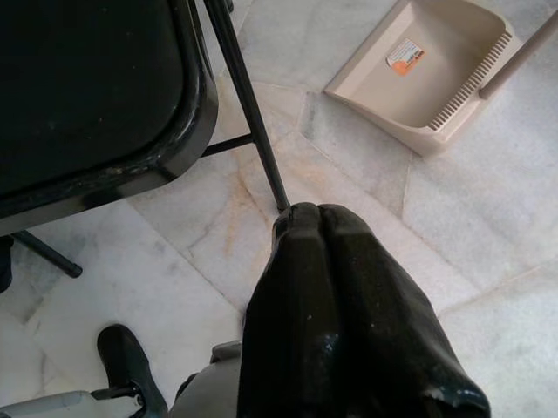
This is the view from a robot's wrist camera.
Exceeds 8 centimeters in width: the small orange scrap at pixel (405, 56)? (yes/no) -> no
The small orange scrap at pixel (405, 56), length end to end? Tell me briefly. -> The physical length of the small orange scrap at pixel (405, 56) comes to roughly 6.1 centimeters.
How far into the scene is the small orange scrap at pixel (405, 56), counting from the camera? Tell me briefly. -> The small orange scrap at pixel (405, 56) is at a depth of 64.2 centimeters.
